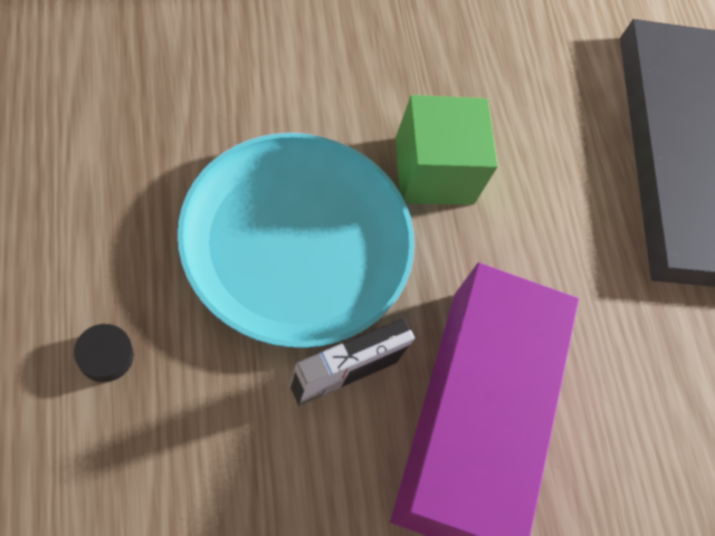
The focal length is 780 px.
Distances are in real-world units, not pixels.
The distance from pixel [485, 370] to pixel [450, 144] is 141 mm.
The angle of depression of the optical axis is 65°.
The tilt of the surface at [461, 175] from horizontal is 90°.
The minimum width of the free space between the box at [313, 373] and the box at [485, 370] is 22 mm.
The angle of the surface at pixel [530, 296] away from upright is 90°.
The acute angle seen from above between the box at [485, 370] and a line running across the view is 72°.
